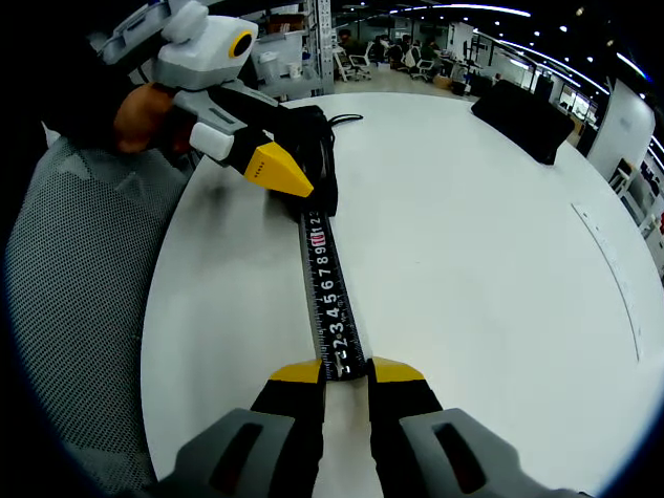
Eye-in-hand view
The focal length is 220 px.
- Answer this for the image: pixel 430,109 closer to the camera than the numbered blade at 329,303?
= no
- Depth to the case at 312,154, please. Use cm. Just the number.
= 15.1
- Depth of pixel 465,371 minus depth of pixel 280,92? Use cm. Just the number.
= -67.1
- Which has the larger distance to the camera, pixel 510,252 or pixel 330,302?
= pixel 510,252
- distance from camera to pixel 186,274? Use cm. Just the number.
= 17.0
